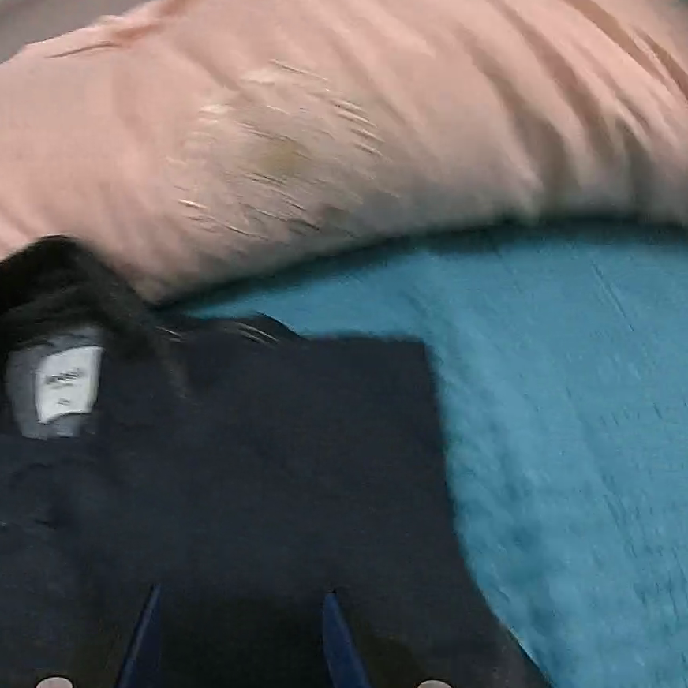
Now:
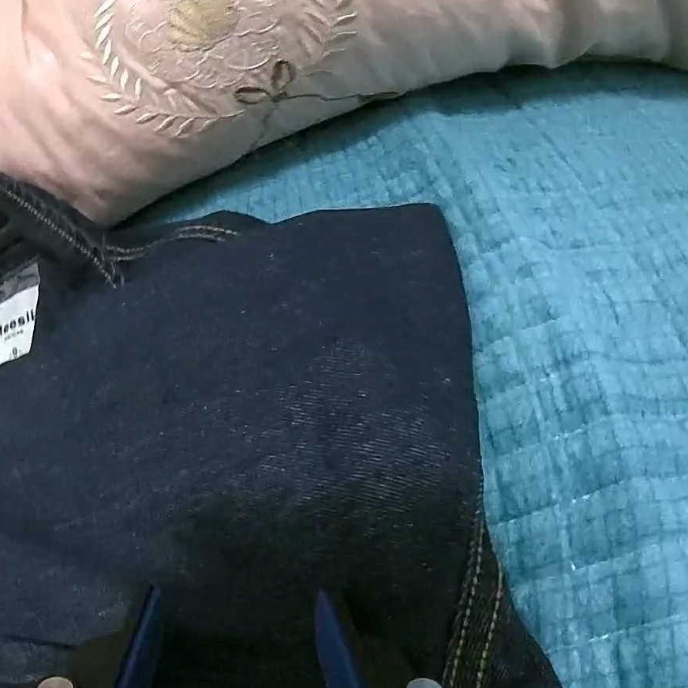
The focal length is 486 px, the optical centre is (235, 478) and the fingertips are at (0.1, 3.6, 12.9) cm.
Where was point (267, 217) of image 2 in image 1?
[296, 327]
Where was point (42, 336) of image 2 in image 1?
[102, 396]
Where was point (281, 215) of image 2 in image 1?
[306, 326]
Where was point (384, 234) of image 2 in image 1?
[386, 360]
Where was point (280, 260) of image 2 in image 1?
[307, 370]
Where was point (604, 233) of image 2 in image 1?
[544, 367]
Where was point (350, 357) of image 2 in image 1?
[357, 448]
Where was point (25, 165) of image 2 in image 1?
[100, 241]
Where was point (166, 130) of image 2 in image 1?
[226, 241]
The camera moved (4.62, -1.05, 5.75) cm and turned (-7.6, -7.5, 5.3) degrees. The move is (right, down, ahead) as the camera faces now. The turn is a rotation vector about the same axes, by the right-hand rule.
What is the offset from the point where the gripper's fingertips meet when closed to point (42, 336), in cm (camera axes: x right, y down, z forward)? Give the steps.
Same point in image 1: (102, 396)
Lens distortion: too large to triangulate
Estimated depth ≈ 22.0 cm
Right of the camera ≈ -9.6 cm
Down from the camera ≈ -7.0 cm
From the fingertips = (right, down, depth) - fingertips = (-9.6, -7.0, 22.0) - (0.1, 3.6, 12.9) = (-9.7, -10.6, 9.1) cm
Between the fingers? no
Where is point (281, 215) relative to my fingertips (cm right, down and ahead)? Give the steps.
Same point in image 1: (306, 326)
Lens distortion: large, but it mostly cancels out here
With the camera's turn undone = (306, 326) rotated by (7.6, 7.5, -5.3) degrees = (360, 237)
Disparity in x = 360 - 281 = 79 px
Pixels from centre = 360 - 235 = 125 px
Depth = (focal length × move right - pixels from centre × move ahead) / disparity = (486 × 4.62 - 125 × 5.75) / 79 = (2245.32 - 718.75) / 79 = 1526.57 / 79 = 19.3 cm
Right of the camera ≈ 2.0 cm
Down from the camera ≈ -11.7 cm
From the fingertips = (right, down, depth) - fingertips = (2.0, -11.7, 19.3) - (0.1, 3.6, 12.9) = (1.9, -15.3, 6.4) cm
Between the fingers? no
